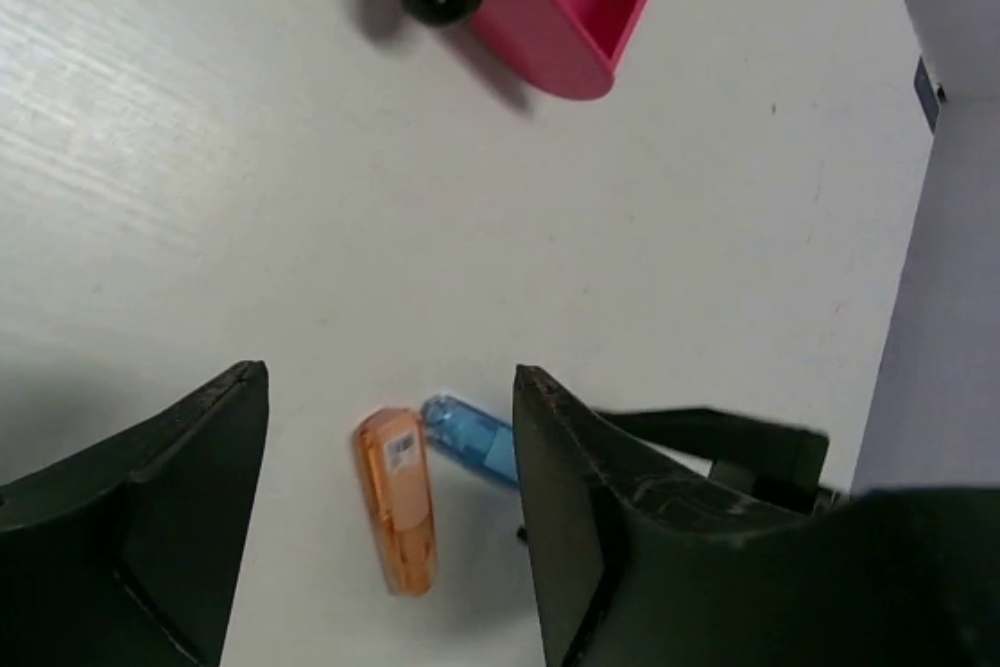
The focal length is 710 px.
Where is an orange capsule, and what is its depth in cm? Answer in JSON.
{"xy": [387, 438], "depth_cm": 27.5}
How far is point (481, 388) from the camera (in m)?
0.325
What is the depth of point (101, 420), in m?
0.214
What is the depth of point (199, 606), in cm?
10.4
